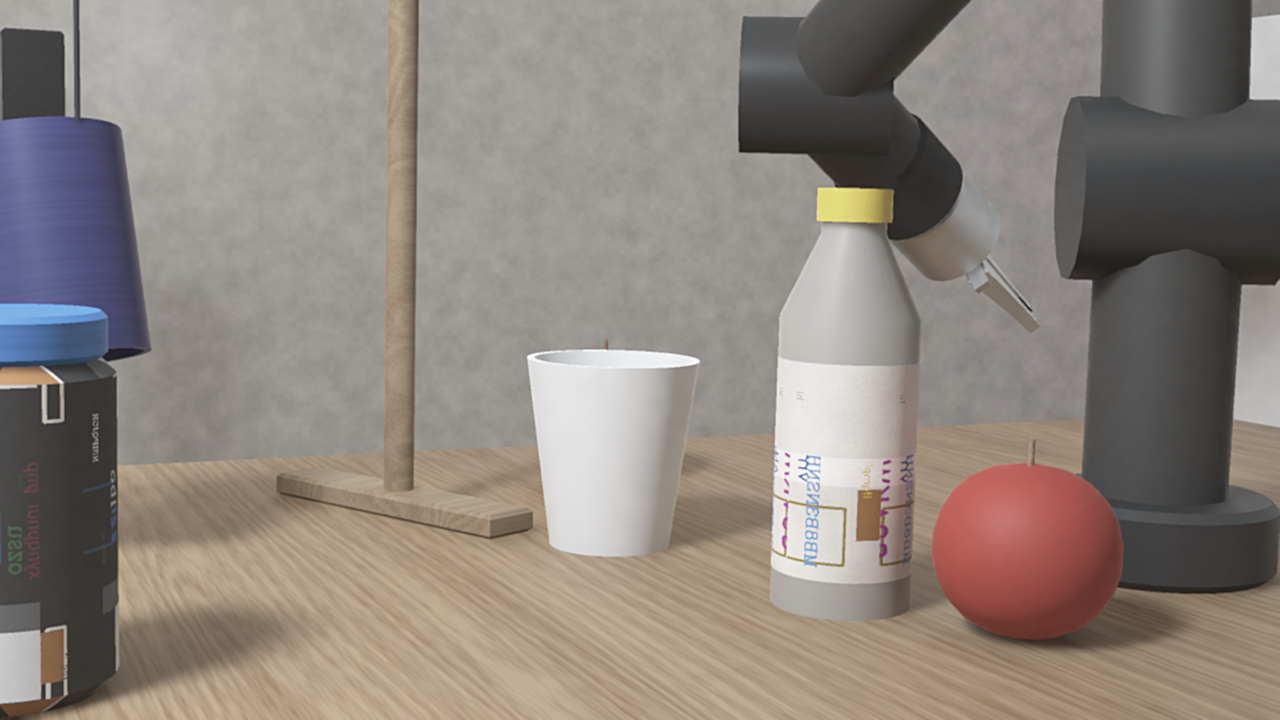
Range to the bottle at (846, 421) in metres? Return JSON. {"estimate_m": 0.616}
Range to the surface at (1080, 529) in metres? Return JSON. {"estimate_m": 0.577}
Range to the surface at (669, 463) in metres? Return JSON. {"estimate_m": 0.729}
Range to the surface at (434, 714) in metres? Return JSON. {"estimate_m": 0.500}
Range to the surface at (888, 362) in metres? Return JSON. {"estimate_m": 0.616}
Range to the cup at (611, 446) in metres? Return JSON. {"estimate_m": 0.713}
